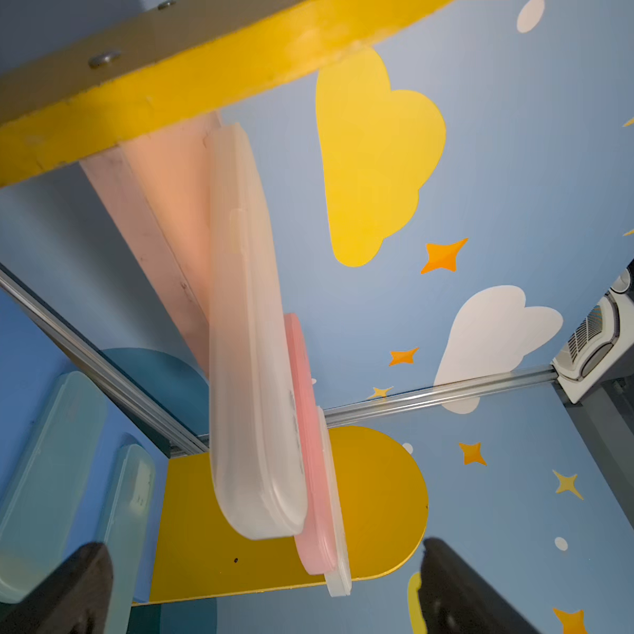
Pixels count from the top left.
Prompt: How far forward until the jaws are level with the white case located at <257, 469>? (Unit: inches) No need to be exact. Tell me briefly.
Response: Looks like 1 inch.

